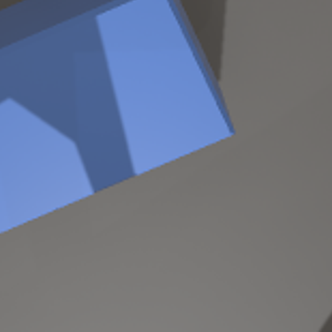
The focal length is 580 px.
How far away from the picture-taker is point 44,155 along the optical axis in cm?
12.9

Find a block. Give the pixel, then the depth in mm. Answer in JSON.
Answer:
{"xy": [33, 105], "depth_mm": 123}

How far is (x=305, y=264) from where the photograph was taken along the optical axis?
0.187 meters

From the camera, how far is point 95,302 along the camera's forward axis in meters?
0.188

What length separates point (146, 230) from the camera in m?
0.173
